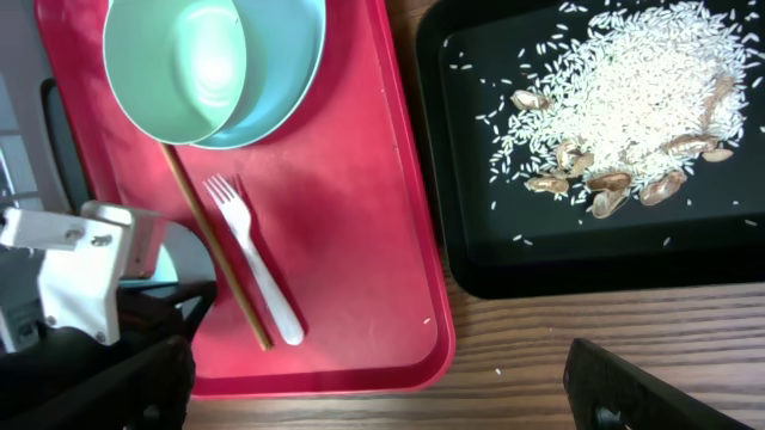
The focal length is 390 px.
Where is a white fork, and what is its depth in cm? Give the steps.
Location: (237, 215)
Edge pixels: (215, 176), (300, 341)
Size in pixels = √((300 - 215)² + (341 - 176)²) = 186 px
Real size ≈ 16.1 cm
Depth = focal length · real size / size in pixels = 390 · 16.1 / 186 = 33.8 cm
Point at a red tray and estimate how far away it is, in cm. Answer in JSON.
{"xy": [330, 177], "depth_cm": 30.5}
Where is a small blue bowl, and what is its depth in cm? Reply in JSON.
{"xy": [282, 23], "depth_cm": 28.2}
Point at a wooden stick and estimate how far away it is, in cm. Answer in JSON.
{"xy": [245, 306], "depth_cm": 34.6}
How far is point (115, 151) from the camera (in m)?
0.356
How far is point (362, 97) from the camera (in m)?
0.286
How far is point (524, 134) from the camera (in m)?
0.261
